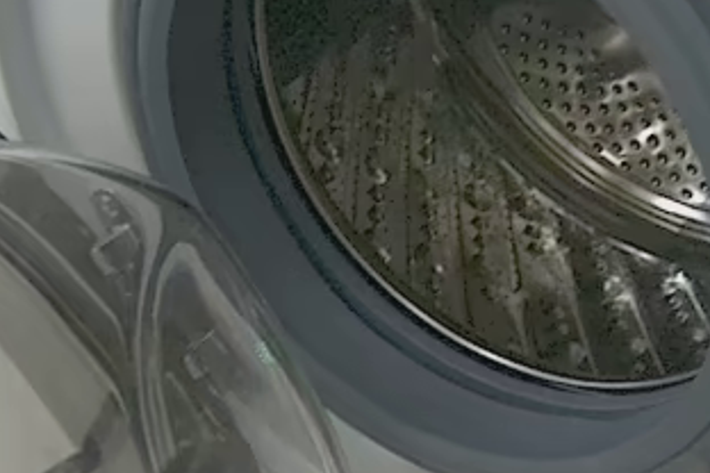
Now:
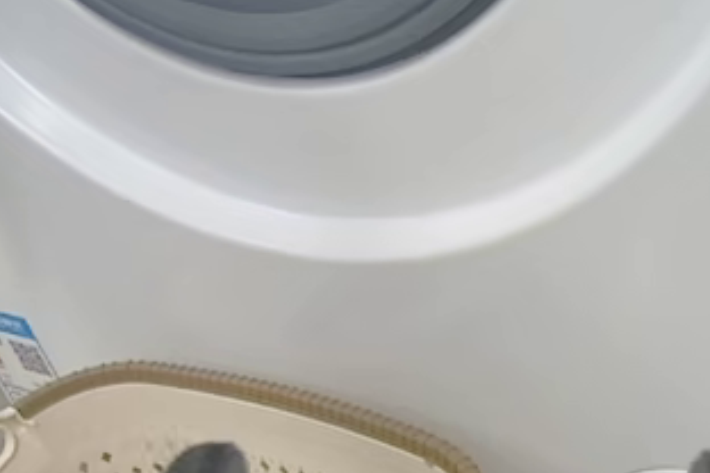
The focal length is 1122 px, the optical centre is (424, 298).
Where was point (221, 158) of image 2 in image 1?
out of view
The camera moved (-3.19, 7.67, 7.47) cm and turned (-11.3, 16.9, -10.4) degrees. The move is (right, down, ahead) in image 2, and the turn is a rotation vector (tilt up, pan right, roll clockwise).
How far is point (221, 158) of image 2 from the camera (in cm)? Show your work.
In image 1: out of view, so can't triangulate
Depth by eye ~ 50.1 cm
